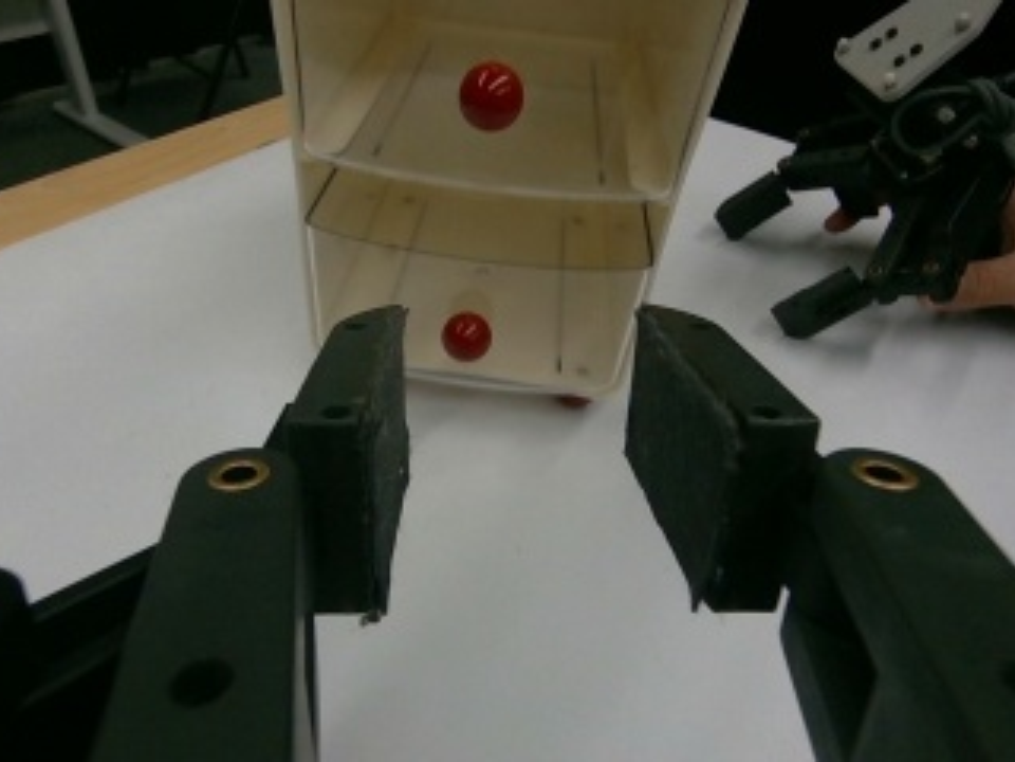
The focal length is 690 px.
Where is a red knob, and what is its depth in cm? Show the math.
Location: (490, 96)
Edge pixels: (491, 61), (491, 131)
Size in the image = 131 - 61 = 70 px
True size: about 1.7 cm
Distance = focal length * true size / size in the image = 690 * 1.7 / 70 = 16.8 cm
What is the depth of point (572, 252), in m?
0.23
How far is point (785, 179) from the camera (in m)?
0.39
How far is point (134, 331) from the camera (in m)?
0.31
